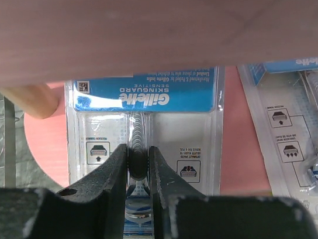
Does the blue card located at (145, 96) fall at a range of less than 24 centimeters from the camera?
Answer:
Yes
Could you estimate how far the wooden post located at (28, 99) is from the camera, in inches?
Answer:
6.9 inches
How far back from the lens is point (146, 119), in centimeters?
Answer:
14.1 centimeters
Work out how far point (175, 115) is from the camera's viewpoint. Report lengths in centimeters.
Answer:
14.5 centimeters
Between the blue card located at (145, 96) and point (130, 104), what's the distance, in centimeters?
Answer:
0.9 centimeters
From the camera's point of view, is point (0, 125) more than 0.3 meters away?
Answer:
Yes
